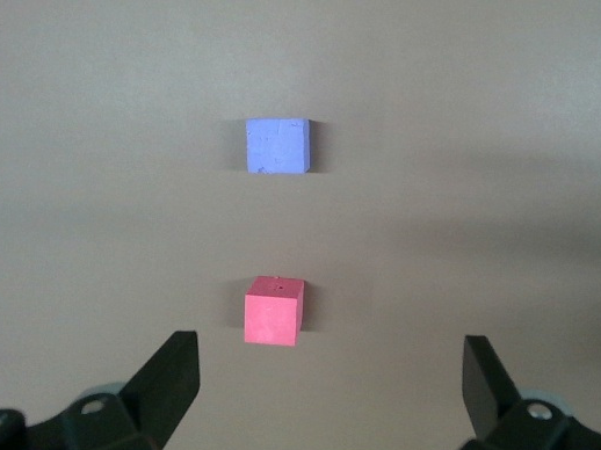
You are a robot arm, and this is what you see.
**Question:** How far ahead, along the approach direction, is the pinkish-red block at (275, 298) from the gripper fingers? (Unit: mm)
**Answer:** 344

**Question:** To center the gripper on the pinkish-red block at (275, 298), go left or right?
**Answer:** left

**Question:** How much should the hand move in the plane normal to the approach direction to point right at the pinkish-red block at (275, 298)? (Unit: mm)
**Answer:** left 87; down 92

